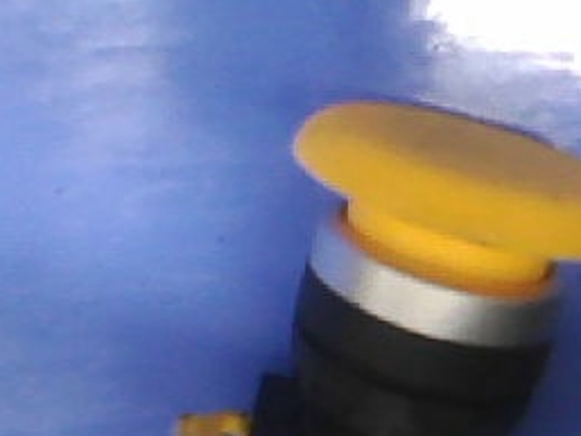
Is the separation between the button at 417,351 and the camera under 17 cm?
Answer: Yep.
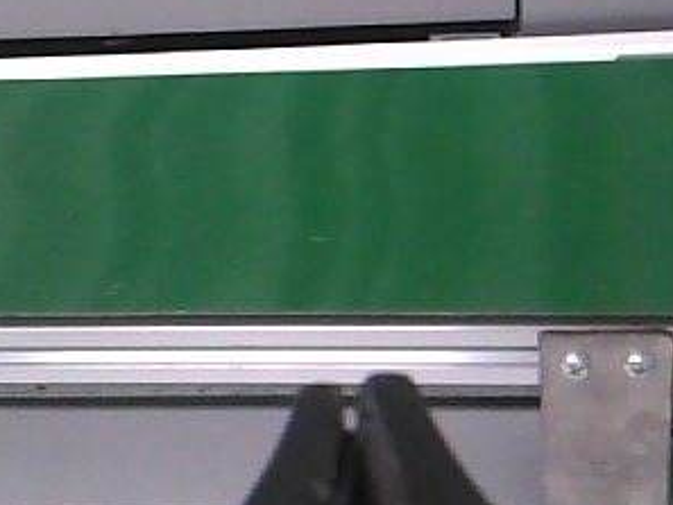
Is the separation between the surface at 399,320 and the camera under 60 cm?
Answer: Yep.
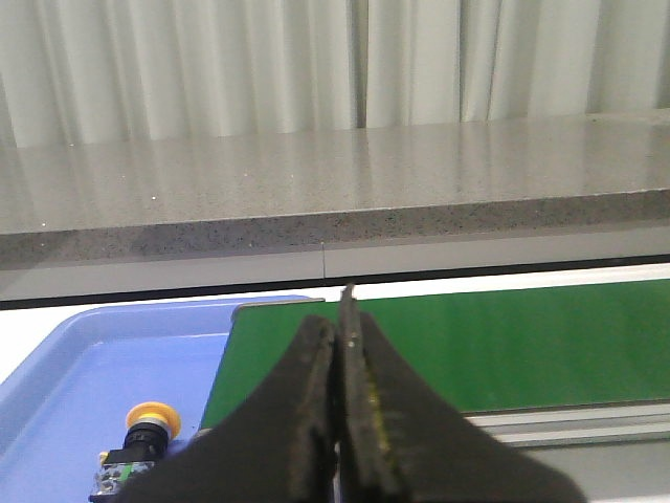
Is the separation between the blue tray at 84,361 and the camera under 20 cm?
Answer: Nope.
